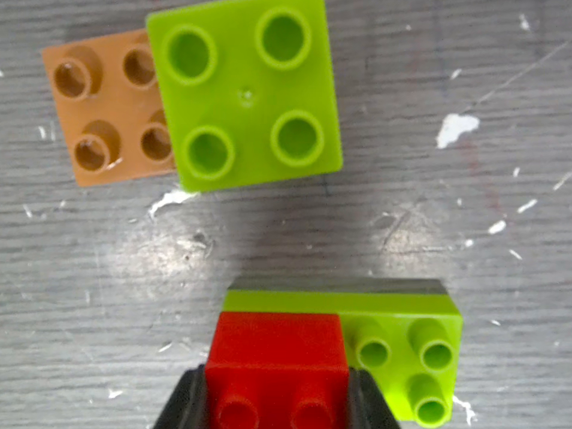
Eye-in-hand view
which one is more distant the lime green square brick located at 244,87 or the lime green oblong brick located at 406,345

The lime green oblong brick.

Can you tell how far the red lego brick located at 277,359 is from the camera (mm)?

92 mm.

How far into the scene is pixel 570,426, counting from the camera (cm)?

12.6 cm.

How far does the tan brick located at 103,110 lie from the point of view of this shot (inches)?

3.5 in.

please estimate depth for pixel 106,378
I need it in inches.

5.1 in.

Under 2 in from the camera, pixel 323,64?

No.

